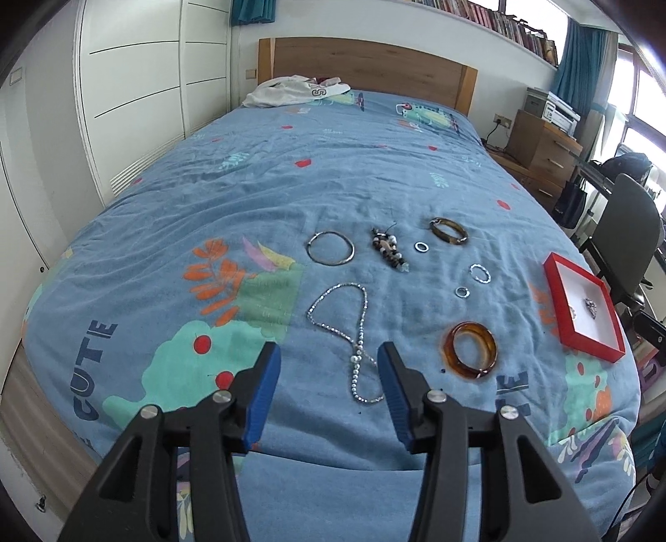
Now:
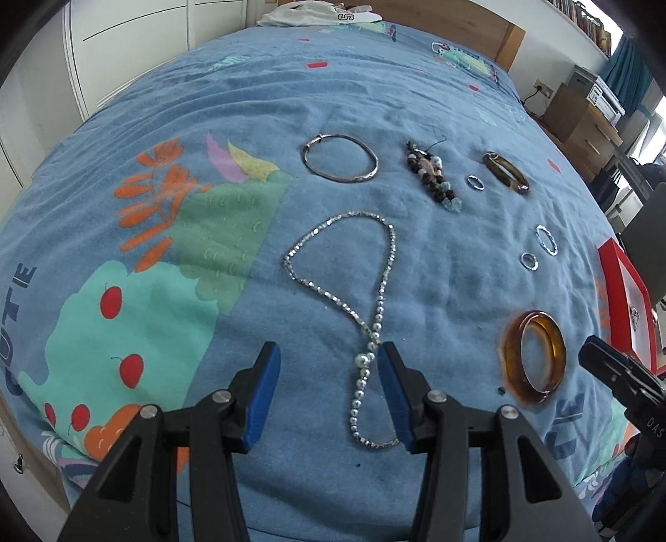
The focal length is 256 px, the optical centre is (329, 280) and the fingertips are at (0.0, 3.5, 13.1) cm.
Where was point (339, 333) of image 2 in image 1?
[341, 347]
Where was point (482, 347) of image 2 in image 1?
[427, 348]
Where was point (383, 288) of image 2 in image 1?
[362, 323]
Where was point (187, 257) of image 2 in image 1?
[251, 316]
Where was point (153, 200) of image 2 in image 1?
[218, 282]
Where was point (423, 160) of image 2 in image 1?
[382, 241]
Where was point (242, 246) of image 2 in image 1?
[283, 308]
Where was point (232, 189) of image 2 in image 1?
[270, 275]
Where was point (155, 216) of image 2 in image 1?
[222, 293]
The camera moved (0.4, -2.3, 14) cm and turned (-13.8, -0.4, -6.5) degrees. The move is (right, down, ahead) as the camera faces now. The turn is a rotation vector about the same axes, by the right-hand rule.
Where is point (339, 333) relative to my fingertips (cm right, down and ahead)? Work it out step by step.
Same point in image 1: (341, 347)
Lens distortion: small
Without the rotation = (341, 347) rotated by (13.8, 0.4, 6.5) degrees = (338, 285)
Shift in y = 285 - 333 = -48 px
Pixels from centre = 285 - 280 = 5 px
Depth = (focal length · move down - pixels from centre · move ahead) / shift = (256 · (-2.3) - 5 · 14) / (-48) = (-588.8 - 70) / (-48) = -658.8 / (-48) = 13.7 cm
Right of the camera = (x - centre x) · depth / focal length = (339 - 329) · 13.7 / 256 = 0.5 cm
Down from the camera = (y - centre y) · depth / focal length = (333 - 280) · 13.7 / 256 = 2.8 cm
From the fingertips = (right, down, depth) - fingertips = (0.5, 2.8, 13.7) - (0.0, 3.5, 13.1) = (0.5, -0.7, 0.6) cm
Is that point where the fingertips would close? maybe
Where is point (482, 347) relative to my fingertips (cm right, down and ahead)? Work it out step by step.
Same point in image 1: (427, 348)
Lens distortion: too large to triangulate
Estimated depth ≈ 14.9 cm
Right of the camera ≈ 10.5 cm
Down from the camera ≈ 4.6 cm
From the fingertips = (right, down, depth) - fingertips = (10.5, 4.6, 14.9) - (0.0, 3.5, 13.1) = (10.5, 1.1, 1.8) cm
Is that point where the fingertips would close? no
